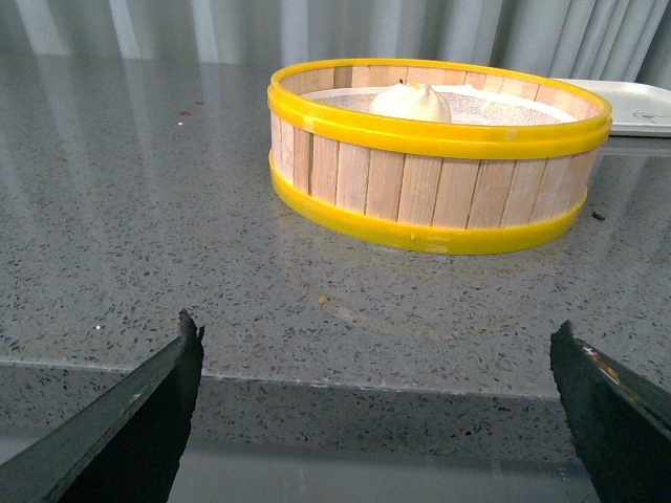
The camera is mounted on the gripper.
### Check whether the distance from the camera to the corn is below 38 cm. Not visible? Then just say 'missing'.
missing

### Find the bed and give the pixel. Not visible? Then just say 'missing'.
missing

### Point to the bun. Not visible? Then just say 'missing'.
(411, 102)

